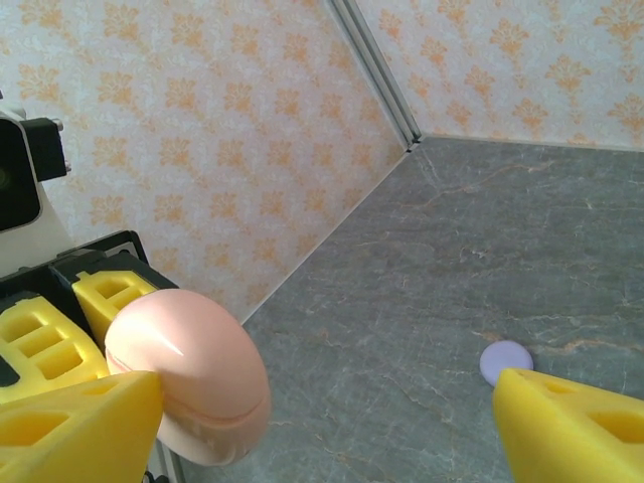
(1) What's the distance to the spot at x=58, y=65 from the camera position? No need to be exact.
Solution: 548 millimetres
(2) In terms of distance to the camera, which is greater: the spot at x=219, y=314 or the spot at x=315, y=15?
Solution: the spot at x=315, y=15
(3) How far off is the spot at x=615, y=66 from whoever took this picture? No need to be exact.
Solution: 466 millimetres
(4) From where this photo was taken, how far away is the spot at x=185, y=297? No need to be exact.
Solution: 99 millimetres
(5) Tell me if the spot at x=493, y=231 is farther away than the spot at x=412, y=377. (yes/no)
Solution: yes
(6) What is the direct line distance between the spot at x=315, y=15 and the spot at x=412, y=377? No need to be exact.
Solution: 636 millimetres
